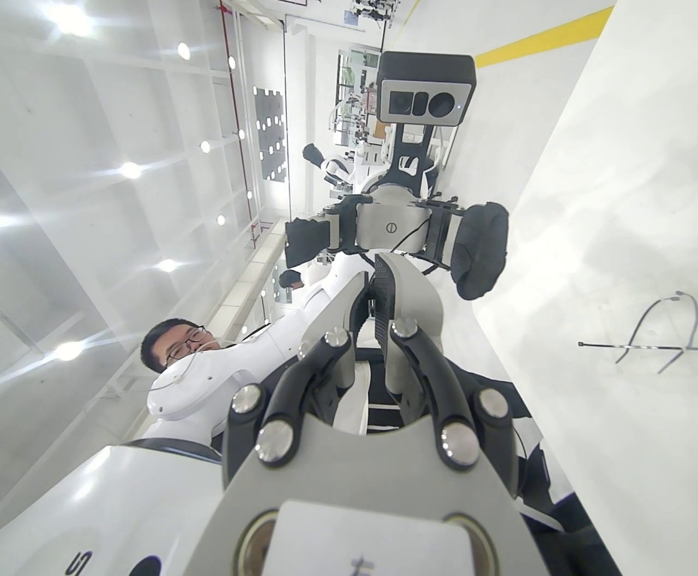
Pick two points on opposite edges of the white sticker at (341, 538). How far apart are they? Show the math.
Physical size ≈ 3.7 cm
Endpoints: (272, 538), (468, 538)
Apparent size = 468 − 272 = 196 px
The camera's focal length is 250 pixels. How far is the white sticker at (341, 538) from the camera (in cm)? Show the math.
Distance = focal length × physical size / apparent size = 250 × 3.7 / 196 = 4.7 cm
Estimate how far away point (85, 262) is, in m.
3.261
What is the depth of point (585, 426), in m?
0.306
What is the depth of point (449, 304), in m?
2.163
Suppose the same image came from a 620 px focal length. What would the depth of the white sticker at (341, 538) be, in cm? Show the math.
Distance = focal length × physical size / apparent size = 620 × 3.7 / 196 = 11.7 cm
